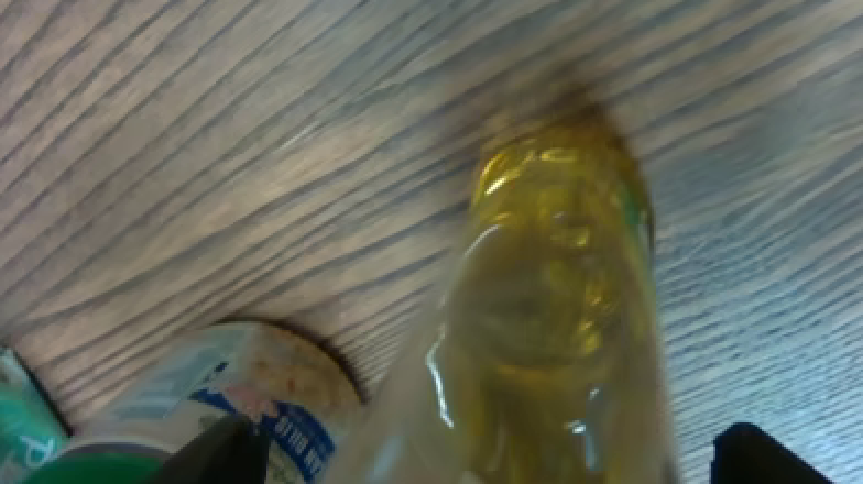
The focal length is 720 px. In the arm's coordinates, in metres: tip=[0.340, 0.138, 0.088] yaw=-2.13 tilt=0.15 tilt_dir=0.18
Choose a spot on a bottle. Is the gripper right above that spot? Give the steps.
Bottle: pixel (511, 353)
Spot straight below the gripper: (544, 238)
Error right in the image ≈ -0.007 m
Error up in the image ≈ -0.027 m
Image right, in the arm's axes = (cos(yaw), sin(yaw)) = (cos(-2.13), sin(-2.13)) = (-0.531, -0.848)
Image up, in the arm's axes = (-sin(yaw), cos(yaw)) = (0.848, -0.531)
Move = error right · image right + error up · image up = -0.007 · (-0.531, -0.848) + (-0.027) · (0.848, -0.531) = (-0.019, 0.020) m
Goal = tip + move = (0.340, 0.138) + (-0.019, 0.020) = (0.321, 0.158) m
Distance to move = √((-0.019)² + 0.020²) = 0.028 m
Lined up (within 0.02 m)? 0.028 ≥ 0.02, so no
